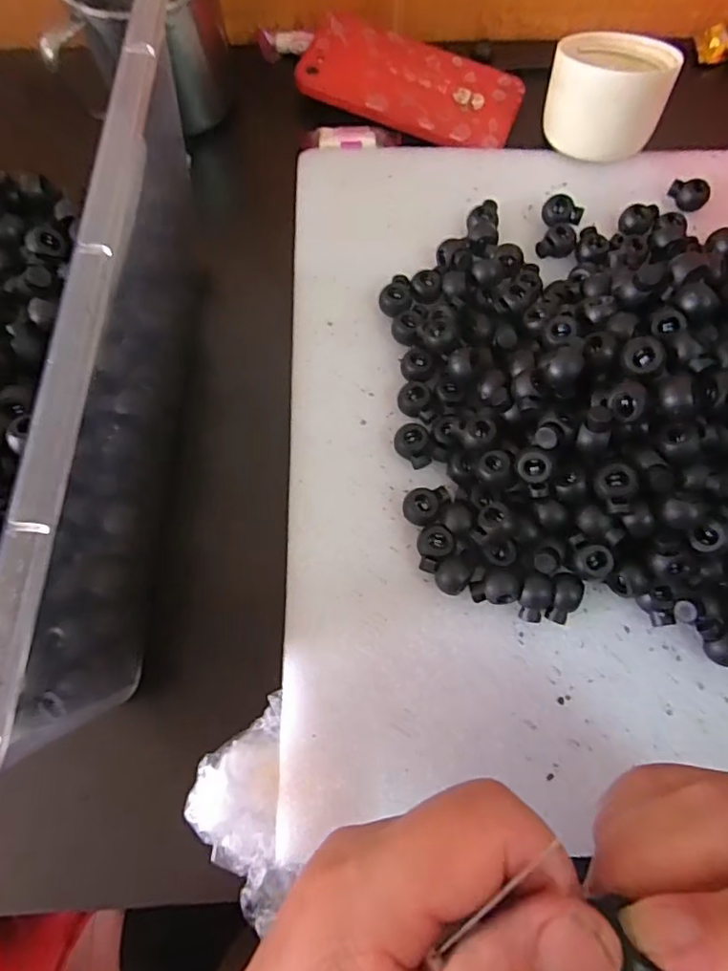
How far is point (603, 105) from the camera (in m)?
0.304
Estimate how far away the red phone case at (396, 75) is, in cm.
35.6
